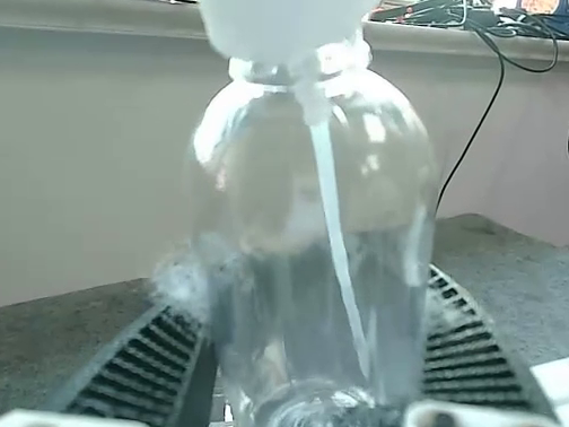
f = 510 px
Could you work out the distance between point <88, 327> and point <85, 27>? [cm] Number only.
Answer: 24.9
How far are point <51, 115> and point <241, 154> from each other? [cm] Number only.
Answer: 40.4
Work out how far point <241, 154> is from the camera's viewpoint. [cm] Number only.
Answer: 8.7
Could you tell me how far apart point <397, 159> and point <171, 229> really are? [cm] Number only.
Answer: 47.3
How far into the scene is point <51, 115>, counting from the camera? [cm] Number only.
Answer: 43.3
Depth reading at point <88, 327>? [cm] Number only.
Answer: 39.9
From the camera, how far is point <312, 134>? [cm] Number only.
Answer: 8.4
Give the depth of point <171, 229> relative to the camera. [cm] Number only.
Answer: 53.9
